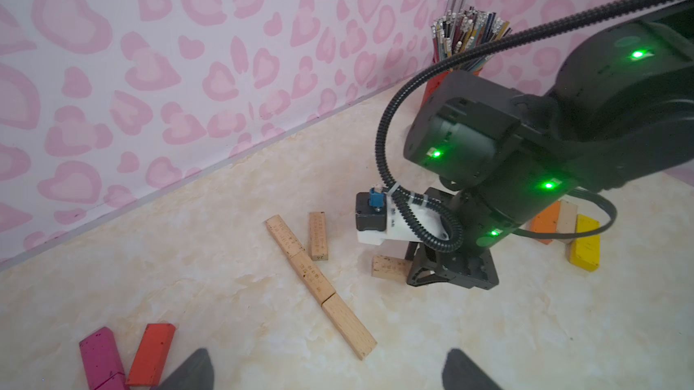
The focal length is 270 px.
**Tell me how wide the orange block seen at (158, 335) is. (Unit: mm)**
33mm.

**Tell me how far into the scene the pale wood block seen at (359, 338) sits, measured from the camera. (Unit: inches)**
13in.

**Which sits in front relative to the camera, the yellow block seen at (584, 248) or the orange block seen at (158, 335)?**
The orange block.

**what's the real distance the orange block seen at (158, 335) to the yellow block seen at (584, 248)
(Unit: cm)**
58cm.

